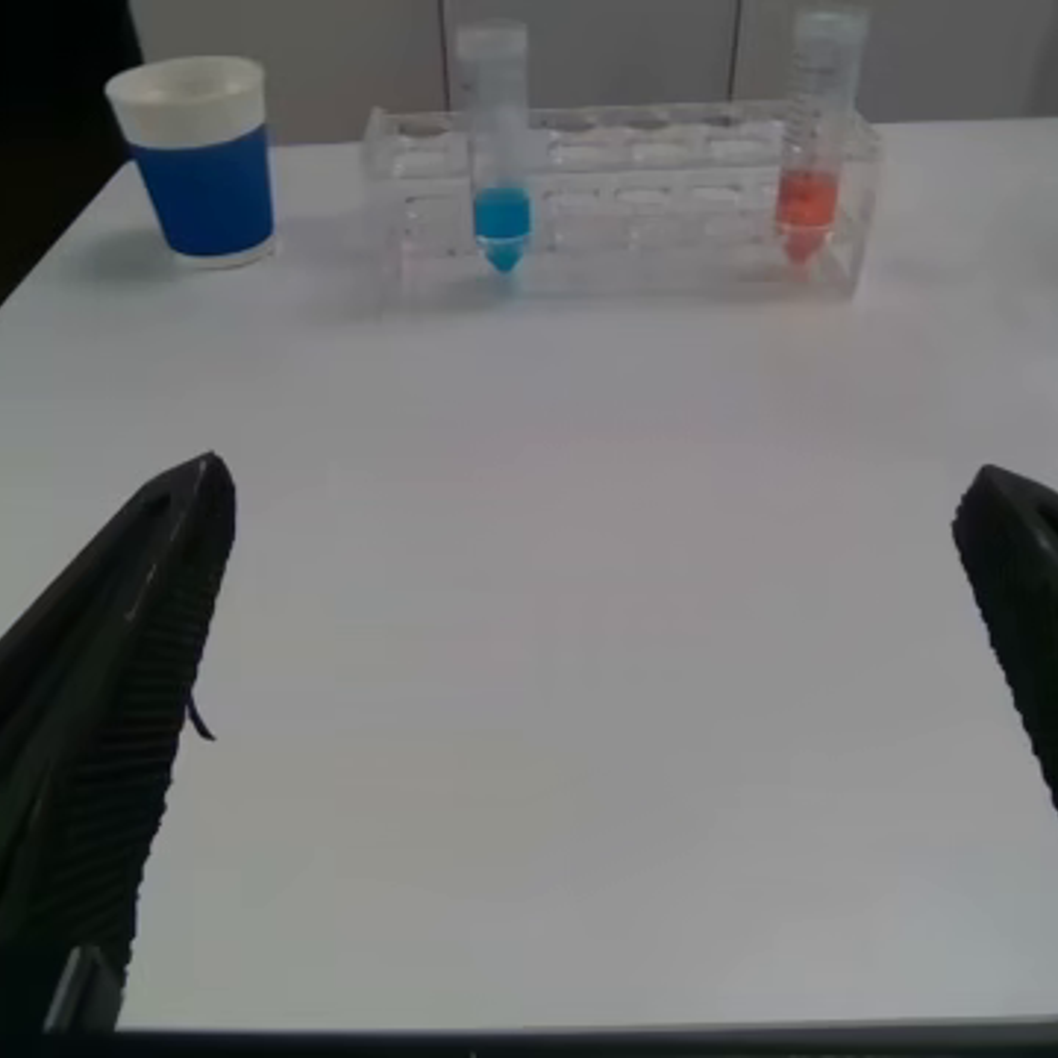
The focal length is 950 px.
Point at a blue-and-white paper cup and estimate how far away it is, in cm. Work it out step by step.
Pixel: (186, 101)
Endpoints: (183, 60), (197, 262)
Size in the image = sqrt((197 - 183)^2 + (262 - 60)^2) = 202 px
Actual size: about 10.4 cm
Distance = focal length * actual size / size in the image = 950 * 10.4 / 202 = 48.9 cm
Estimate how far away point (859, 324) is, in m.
0.444
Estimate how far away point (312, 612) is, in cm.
31.8
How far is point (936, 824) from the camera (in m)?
0.250
